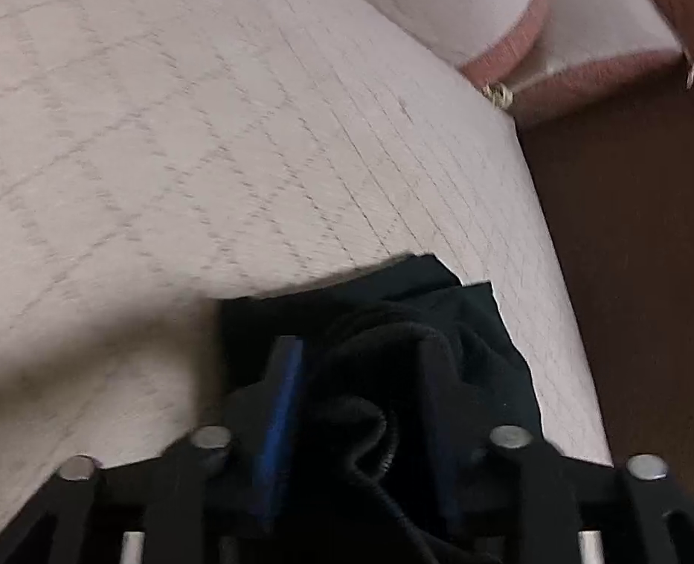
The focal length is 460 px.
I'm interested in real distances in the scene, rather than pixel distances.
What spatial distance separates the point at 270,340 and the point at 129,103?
0.12 meters

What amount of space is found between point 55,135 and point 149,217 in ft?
0.16

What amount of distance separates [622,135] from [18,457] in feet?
2.74

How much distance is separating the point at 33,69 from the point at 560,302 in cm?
58.8

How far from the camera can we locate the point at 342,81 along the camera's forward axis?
31.0 cm

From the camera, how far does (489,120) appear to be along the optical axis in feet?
1.93

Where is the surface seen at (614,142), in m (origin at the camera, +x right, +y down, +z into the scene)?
(0.454, -0.225, 0.652)

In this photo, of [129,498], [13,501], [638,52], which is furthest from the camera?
[638,52]

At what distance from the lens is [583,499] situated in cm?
6.9

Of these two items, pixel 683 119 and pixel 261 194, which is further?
pixel 683 119

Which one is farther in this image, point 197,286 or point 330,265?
point 330,265

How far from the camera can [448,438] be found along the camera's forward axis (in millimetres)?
84

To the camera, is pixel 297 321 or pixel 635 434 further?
pixel 635 434

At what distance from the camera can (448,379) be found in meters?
0.10

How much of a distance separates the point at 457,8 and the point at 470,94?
0.419 feet

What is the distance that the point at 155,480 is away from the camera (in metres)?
0.07

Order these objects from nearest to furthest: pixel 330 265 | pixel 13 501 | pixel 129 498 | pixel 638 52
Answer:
pixel 129 498 < pixel 13 501 < pixel 330 265 < pixel 638 52

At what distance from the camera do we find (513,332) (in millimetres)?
394

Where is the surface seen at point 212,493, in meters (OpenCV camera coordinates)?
(-0.024, 0.038, 0.072)

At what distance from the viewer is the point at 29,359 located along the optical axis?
0.377 ft

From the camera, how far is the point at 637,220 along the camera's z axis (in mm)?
613

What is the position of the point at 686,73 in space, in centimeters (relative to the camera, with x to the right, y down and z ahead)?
(57.4, -33.3, 55.2)

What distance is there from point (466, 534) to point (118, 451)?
112 millimetres
